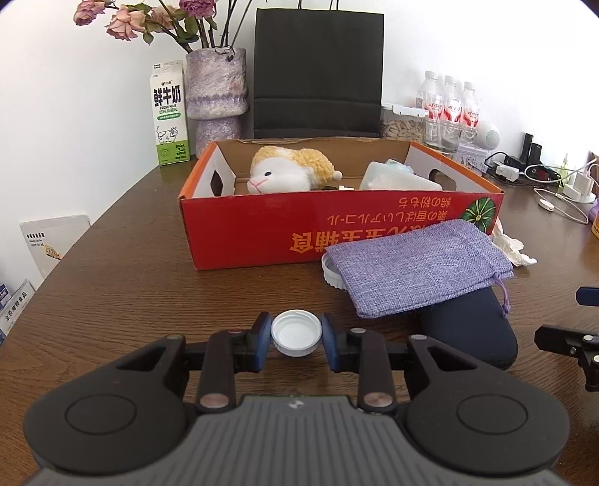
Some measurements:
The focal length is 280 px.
Looking through the camera, the spot at pixel x=86, y=139 is about 566 mm away.
The range from the camera to the spot at pixel x=215, y=46 is 407 mm.
Ranking the spot at pixel x=75, y=236 and the spot at pixel x=181, y=351 by depth, the farther comes out as the spot at pixel x=75, y=236.
Looking through the camera, the spot at pixel x=283, y=149 is about 314 mm away.
Going straight from the spot at pixel x=215, y=46 to the spot at pixel x=75, y=236 covers 754 mm.
From the look of it, the spot at pixel x=247, y=353 is 97 mm from the camera.
